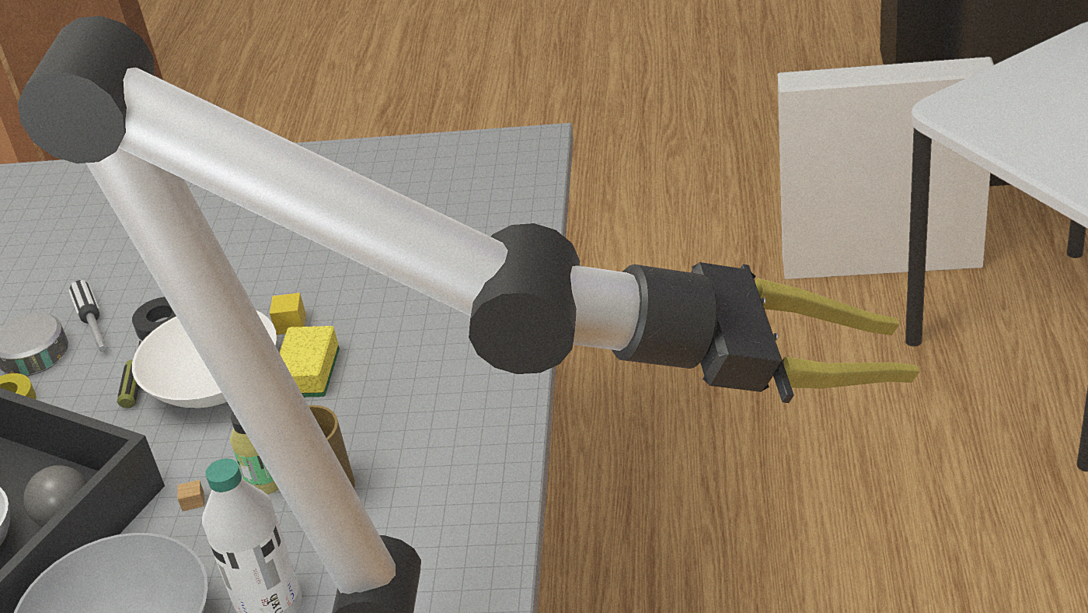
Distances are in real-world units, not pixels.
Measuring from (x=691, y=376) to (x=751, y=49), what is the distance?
1.11m

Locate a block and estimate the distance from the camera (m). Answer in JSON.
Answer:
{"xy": [287, 312], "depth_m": 1.769}

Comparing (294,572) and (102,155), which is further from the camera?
(294,572)

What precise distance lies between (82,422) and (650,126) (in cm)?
182.3

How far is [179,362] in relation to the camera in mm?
1753

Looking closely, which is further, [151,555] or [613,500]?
[613,500]

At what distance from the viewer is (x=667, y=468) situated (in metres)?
2.39

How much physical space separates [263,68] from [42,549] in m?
2.29

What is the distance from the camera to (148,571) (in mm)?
1479

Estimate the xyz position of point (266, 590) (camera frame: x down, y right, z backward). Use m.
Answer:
(0.266, -0.260, -1.406)

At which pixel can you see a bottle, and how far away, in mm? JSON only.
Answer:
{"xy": [248, 544], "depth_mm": 1365}

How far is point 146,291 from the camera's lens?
1892 mm

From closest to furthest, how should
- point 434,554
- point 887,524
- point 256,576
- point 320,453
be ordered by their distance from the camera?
point 320,453
point 256,576
point 434,554
point 887,524

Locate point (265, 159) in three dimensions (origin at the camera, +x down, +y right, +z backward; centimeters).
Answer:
(-9.4, -17.8, -95.7)

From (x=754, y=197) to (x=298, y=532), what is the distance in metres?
1.62

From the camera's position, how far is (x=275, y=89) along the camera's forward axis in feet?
11.52

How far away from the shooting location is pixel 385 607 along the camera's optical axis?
1237mm

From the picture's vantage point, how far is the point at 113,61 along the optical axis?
0.96 meters

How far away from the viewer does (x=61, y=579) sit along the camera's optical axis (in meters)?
1.46
